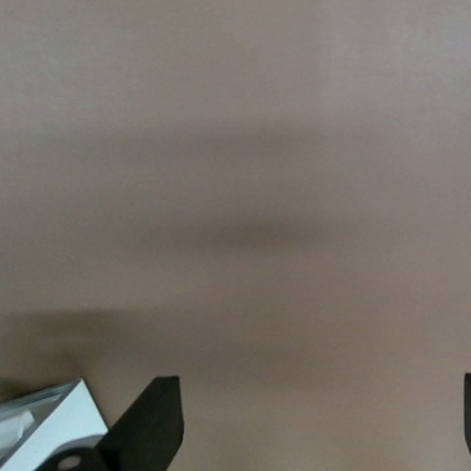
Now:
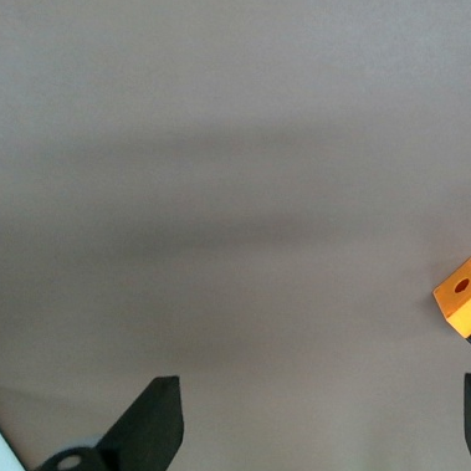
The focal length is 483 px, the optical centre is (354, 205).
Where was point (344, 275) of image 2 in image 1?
[468, 293]
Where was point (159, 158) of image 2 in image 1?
[294, 163]
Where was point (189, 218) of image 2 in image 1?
[317, 225]
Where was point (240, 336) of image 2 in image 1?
[354, 348]
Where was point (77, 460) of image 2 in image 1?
on the gripper
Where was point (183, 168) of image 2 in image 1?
[317, 174]
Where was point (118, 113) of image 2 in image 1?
[258, 115]
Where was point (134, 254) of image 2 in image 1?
[258, 258]
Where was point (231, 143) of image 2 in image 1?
[369, 152]
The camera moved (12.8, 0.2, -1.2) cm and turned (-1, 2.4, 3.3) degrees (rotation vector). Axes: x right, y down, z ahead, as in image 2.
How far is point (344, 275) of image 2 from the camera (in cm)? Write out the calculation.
In image 1: (468, 293)
Lens distortion: small
Corrected for the turn = (468, 293) rotated by (1, -2.4, -3.3) degrees = (451, 278)
Parallax in x = 451 - 344 = 107 px
Pixels from centre = 451 - 354 = 97 px
Depth = (focal length * move right - pixels from centre * move ahead) / parallax = (483 * 12.8 - 97 * (-1.2)) / 107 = (6182.4 - (-116.4)) / 107 = 6298.8 / 107 = 58.9 cm
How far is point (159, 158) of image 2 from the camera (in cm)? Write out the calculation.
In image 1: (294, 163)
Lens distortion: small
Corrected for the turn = (294, 163) rotated by (1, -2.4, -3.3) degrees = (271, 158)
Parallax in x = 271 - 159 = 112 px
Pixels from centre = 271 - 354 = -83 px
Depth = (focal length * move right - pixels from centre * move ahead) / parallax = (483 * 12.8 - (-83) * (-1.2)) / 112 = (6182.4 - 99.6) / 112 = 6082.8 / 112 = 54.3 cm
